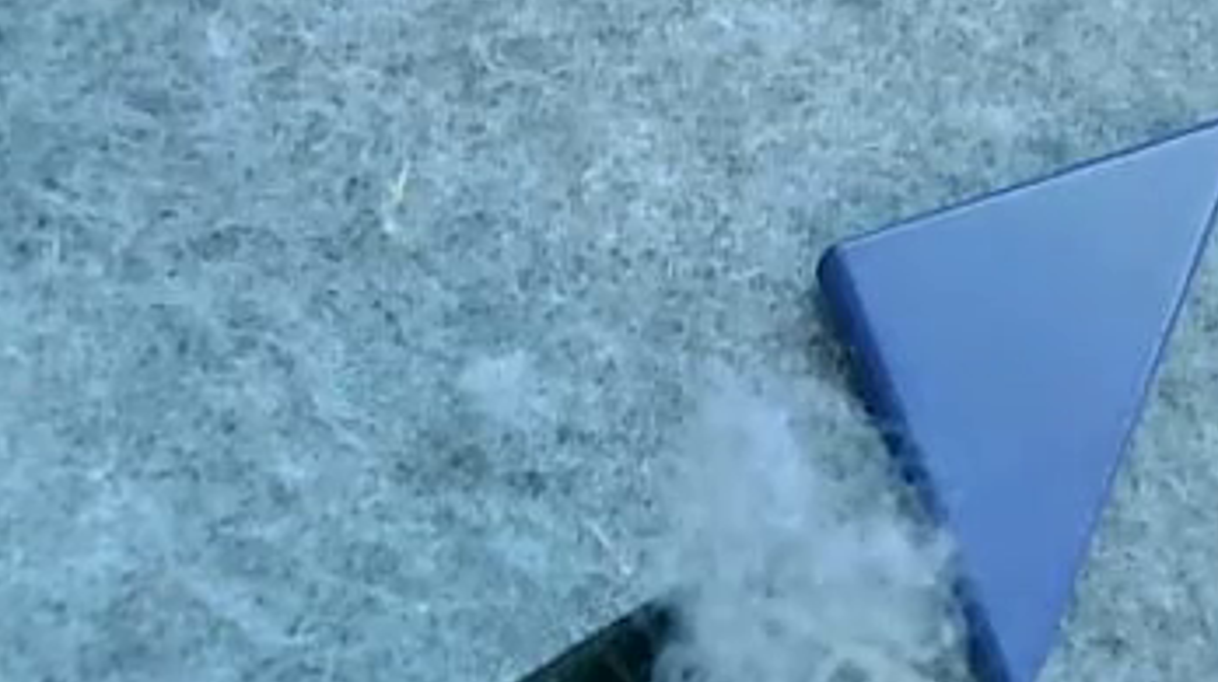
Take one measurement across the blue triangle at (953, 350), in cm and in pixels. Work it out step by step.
True size ≈ 3.1 cm
Edges: (824, 302), (1138, 420)
Apparent size = √((1138 − 824)² + (420 − 302)²) = 335 px
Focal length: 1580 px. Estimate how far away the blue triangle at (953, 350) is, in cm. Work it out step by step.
Depth = focal length × true size / apparent size = 1580 × 3.1 / 335 = 14.6 cm
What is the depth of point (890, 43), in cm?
16.0
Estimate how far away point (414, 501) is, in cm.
14.2
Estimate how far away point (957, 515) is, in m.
0.14
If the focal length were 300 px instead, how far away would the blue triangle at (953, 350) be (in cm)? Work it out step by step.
Depth = focal length × true size / apparent size = 300 × 3.1 / 335 = 2.8 cm
